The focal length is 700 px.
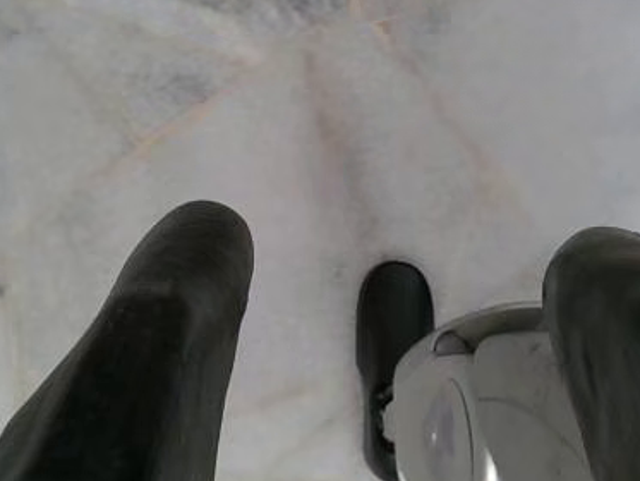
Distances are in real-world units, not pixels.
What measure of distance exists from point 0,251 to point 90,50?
0.661 ft

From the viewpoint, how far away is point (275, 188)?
2.126 feet

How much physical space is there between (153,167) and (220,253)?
1.894 ft

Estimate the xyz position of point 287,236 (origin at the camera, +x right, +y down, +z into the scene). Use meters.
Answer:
(-0.030, -0.004, 0.646)

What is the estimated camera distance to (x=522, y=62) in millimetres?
654

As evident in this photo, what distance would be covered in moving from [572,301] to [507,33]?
61.7cm

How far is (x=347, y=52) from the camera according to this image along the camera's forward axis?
653 millimetres

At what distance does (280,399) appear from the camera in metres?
0.642

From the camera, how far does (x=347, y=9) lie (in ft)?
2.147

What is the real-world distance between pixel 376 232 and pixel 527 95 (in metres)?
0.194

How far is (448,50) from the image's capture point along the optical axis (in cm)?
65.3

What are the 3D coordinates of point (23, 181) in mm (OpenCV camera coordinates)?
(-272, -55, 651)

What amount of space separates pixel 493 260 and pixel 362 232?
12.4cm

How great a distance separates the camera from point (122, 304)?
0.074m

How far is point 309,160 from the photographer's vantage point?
2.128 ft

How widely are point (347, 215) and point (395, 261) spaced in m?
0.061

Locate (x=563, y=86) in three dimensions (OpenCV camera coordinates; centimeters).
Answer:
(23.1, -14.6, 65.4)

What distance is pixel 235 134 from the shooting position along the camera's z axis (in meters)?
0.649
